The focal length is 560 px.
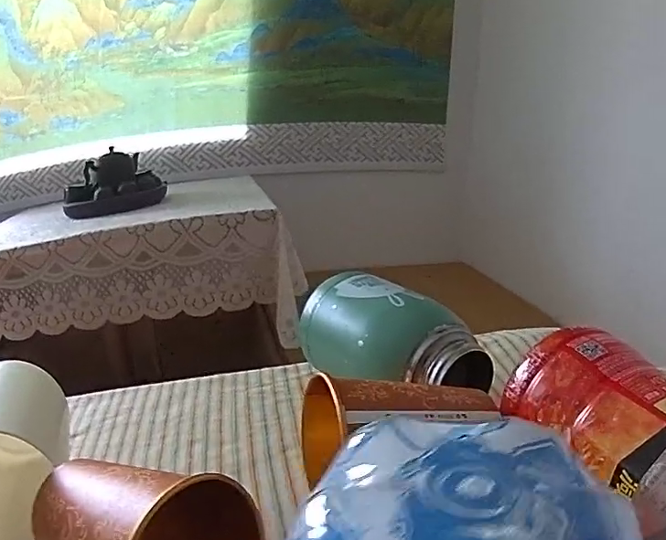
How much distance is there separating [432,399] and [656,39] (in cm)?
108.2

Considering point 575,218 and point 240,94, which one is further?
point 240,94

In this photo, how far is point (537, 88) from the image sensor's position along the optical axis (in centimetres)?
140.2

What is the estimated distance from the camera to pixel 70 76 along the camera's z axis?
147.2 cm

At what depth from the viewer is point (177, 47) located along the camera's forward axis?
1526 millimetres

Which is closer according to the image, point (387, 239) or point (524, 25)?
point (524, 25)

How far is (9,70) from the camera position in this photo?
1413 millimetres

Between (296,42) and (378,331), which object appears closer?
(378,331)

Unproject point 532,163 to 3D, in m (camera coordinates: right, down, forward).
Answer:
(0.522, -0.309, 1.447)

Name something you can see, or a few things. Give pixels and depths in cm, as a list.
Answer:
- green flask (379, 335): 32.1 cm

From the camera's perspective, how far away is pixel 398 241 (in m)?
1.847

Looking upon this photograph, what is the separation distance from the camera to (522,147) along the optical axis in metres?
1.488

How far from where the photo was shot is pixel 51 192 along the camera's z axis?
151.7 centimetres

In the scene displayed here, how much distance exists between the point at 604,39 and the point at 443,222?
2.865 ft

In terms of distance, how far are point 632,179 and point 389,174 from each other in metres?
0.840

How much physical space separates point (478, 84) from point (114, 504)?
176.4 cm

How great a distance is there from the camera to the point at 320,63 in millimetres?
1631

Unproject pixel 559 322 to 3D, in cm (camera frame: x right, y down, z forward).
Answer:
(57.7, 12.2, 135.9)
